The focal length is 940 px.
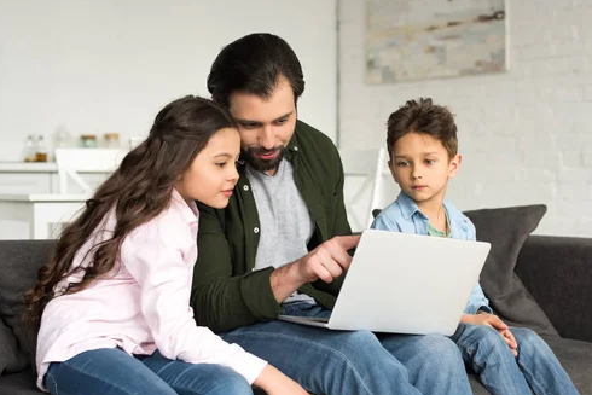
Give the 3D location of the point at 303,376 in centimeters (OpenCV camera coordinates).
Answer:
(2, 36, 191)

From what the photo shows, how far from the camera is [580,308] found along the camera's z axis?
102 inches

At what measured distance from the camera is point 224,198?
1.96 m

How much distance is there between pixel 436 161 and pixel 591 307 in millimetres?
637

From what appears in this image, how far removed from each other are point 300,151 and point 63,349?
0.78 metres

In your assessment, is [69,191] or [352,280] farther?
[69,191]

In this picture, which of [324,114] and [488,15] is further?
[324,114]

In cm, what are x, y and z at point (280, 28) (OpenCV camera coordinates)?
(-10, -113, 629)

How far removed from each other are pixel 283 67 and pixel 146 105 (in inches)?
149

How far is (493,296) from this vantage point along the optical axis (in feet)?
8.56

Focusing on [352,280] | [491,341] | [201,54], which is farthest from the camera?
[201,54]

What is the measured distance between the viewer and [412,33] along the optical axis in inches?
231

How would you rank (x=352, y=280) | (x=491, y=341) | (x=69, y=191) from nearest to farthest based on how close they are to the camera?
1. (x=352, y=280)
2. (x=491, y=341)
3. (x=69, y=191)

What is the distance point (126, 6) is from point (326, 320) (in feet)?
13.4

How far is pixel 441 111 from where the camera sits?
2.38 m

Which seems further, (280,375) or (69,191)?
(69,191)

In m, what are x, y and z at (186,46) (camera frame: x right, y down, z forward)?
(-0.69, -0.95, 5.91)

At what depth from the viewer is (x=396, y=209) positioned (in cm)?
236

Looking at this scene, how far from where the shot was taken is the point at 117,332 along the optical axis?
1829mm

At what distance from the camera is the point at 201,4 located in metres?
5.98

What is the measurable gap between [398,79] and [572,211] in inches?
61.3

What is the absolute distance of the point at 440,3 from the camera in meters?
5.70

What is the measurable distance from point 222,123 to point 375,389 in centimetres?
63
